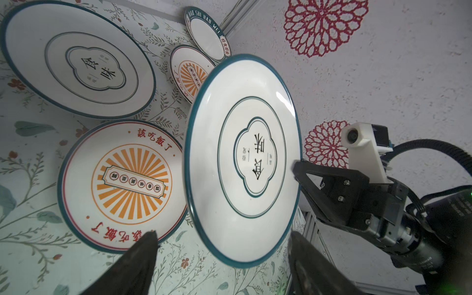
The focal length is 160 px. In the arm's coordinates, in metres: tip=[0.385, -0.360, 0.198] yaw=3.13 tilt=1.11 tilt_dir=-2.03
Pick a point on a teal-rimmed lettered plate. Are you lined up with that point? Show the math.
Teal-rimmed lettered plate: at (243, 149)
Going straight down, the gripper lands at: (202, 240)
Gap right in the picture ≈ 0.035 m
Gap up in the picture ≈ 0.069 m
Picture right, in the arm's axes = (cos(yaw), sin(yaw)) = (cos(3.13), sin(3.13)) = (-1.000, 0.012)
Picture up, in the arm's axes = (-sin(yaw), cos(yaw)) = (-0.012, -1.000)
Move = gap right × picture right + gap up × picture up = 0.035 × (-1.000, 0.012) + 0.069 × (-0.012, -1.000) = (-0.036, -0.069) m
Target = tip + move = (0.385, -0.360) + (-0.036, -0.069) = (0.349, -0.429) m
Length of the move = √((-0.036)² + (-0.069)²) = 0.078 m
Lined up (within 0.02 m)? 0.078 ≥ 0.02, so no
